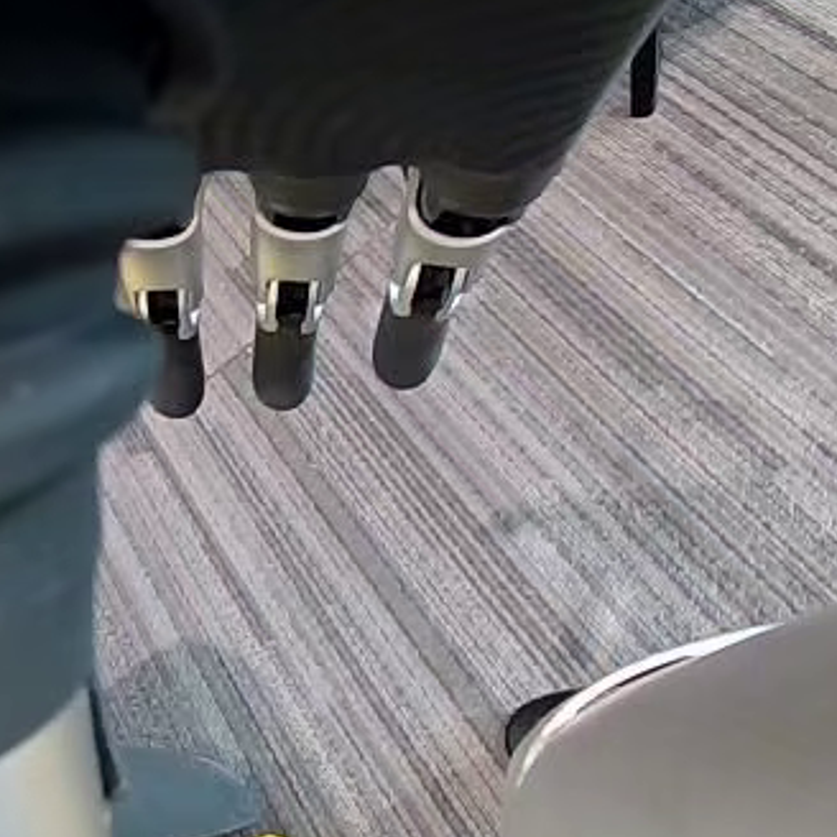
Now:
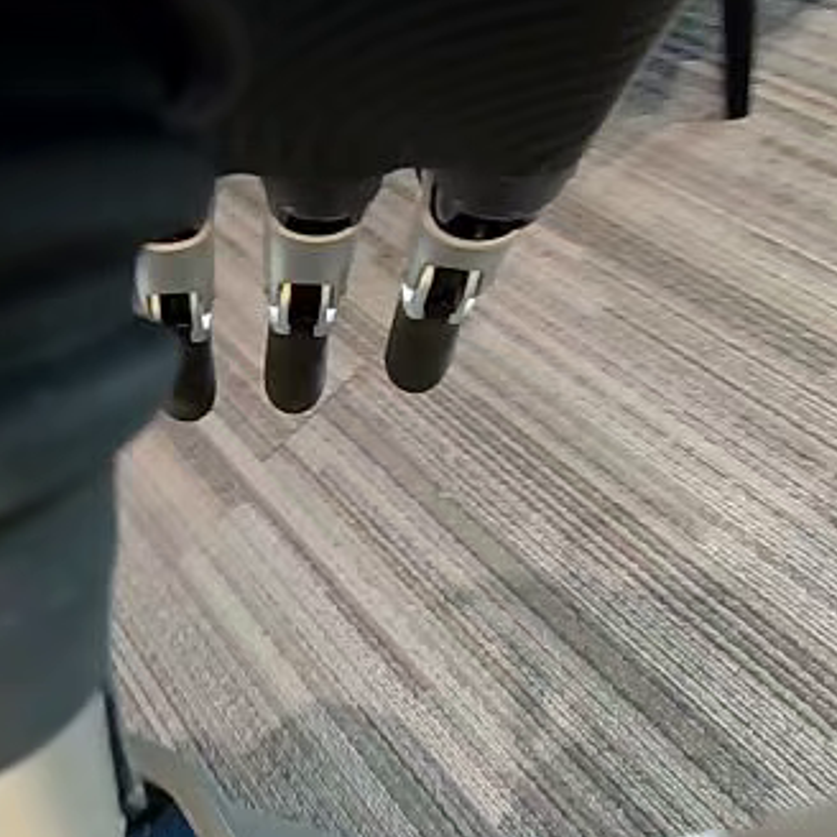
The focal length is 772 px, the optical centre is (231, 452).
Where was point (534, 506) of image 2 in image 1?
[385, 483]
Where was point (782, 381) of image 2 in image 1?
[615, 392]
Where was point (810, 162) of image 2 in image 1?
[694, 173]
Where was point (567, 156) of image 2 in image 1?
on the gripper
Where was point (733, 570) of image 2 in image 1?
[535, 561]
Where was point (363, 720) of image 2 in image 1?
[216, 654]
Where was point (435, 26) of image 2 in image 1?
on the gripper
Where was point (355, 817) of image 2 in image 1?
[198, 734]
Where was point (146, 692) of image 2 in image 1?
hidden
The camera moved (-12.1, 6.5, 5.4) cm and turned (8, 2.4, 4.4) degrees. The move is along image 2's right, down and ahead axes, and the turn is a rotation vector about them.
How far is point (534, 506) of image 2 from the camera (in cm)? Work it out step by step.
Match in image 1: (385, 483)
Lens distortion: small
With the camera's turn undone = (385, 483) rotated by (-8, -2.4, -4.4) degrees = (360, 581)
Shift in x = 360 - 534 = -174 px
Pixels from centre = 360 - 231 = 129 px
Depth = (focal length × move right - pixels from centre × move ahead) / shift = (772 × (-12.1) - 129 × 5.4) / (-174) = (-9341.2 - 696.6) / (-174) = -10037.8 / (-174) = 57.7 cm
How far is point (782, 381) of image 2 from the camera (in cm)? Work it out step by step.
Match in image 1: (615, 392)
Lens distortion: small
With the camera's turn undone = (615, 392) rotated by (-8, -2.4, -4.4) degrees = (573, 473)
Shift in x = 573 - 782 = -209 px
Pixels from centre = 573 - 231 = 342 px
Depth = (focal length × move right - pixels from centre × move ahead) / shift = (772 × (-12.1) - 342 × 5.4) / (-209) = (-9341.2 - 1846.8) / (-209) = -11188 / (-209) = 53.5 cm
